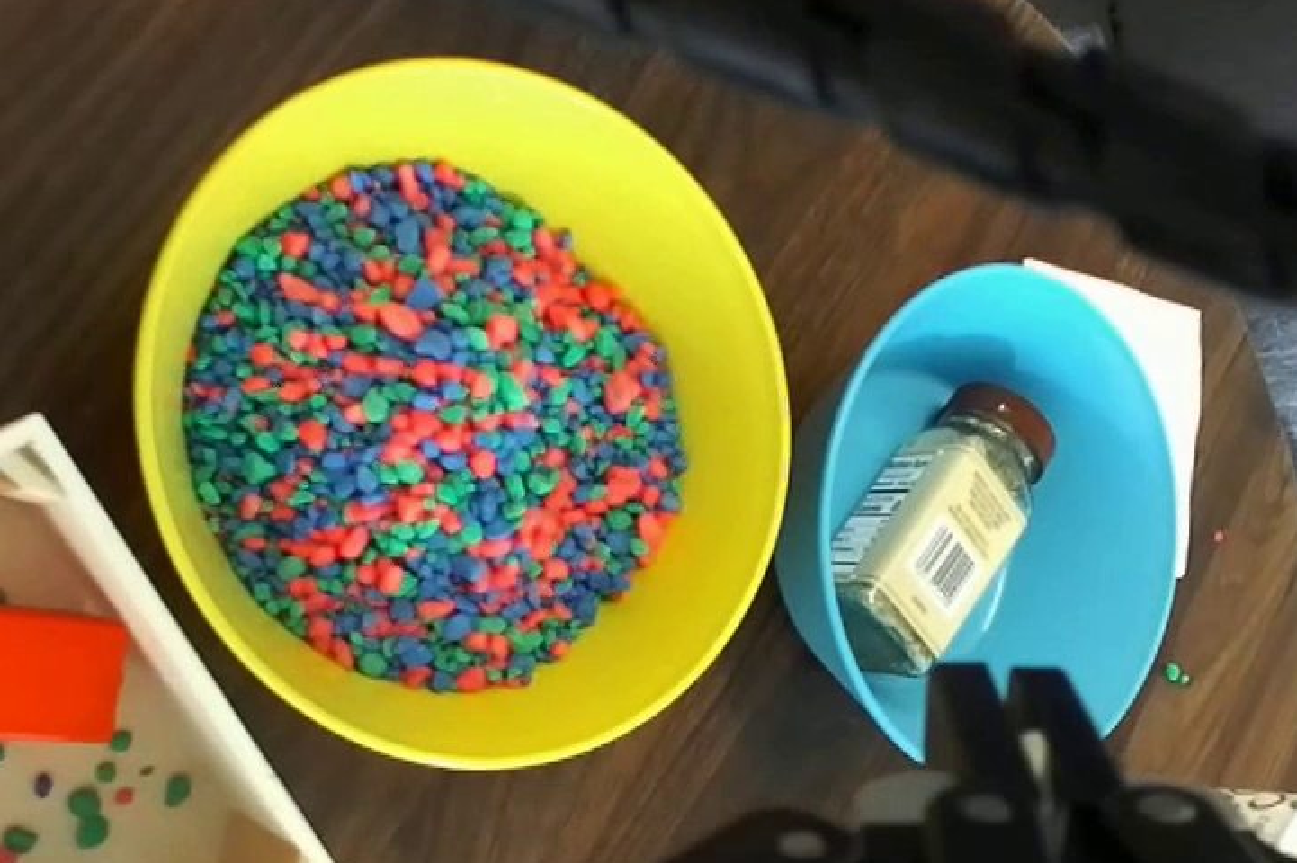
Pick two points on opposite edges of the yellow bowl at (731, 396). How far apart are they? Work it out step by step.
Actual span ~ 17.4 cm
Edge pixels: (426, 60), (497, 770)
Apparent span = sqrt((497 - 426)**2 + (770 - 60)**2) = 714 px
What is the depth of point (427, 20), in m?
0.38
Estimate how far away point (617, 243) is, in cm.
37.9
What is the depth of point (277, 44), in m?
0.36
